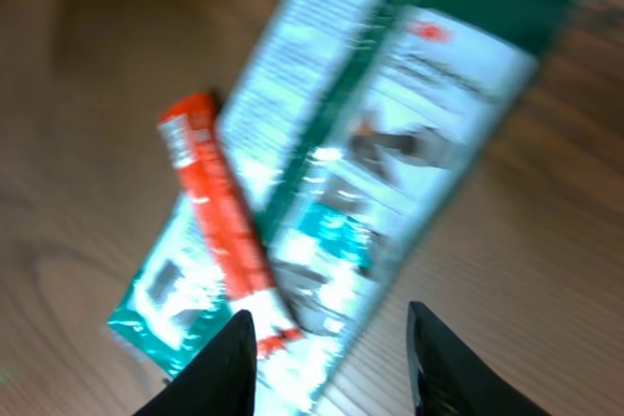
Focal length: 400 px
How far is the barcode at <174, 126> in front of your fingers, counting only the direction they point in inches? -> 6.5 in.
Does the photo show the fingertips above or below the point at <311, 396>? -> Above.
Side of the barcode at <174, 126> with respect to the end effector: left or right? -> Left.
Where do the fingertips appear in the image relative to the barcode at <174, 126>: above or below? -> Below.
